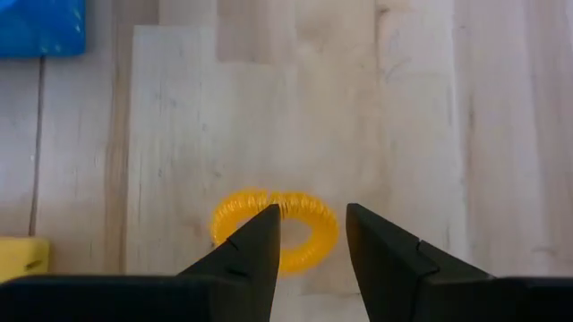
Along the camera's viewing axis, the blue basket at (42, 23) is four inches out.
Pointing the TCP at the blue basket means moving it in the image up.
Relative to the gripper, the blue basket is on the left.
